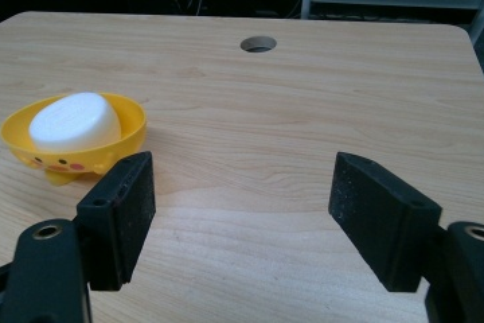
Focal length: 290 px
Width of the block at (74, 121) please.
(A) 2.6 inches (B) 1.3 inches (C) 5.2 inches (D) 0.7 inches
A
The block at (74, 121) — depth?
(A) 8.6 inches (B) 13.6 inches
A
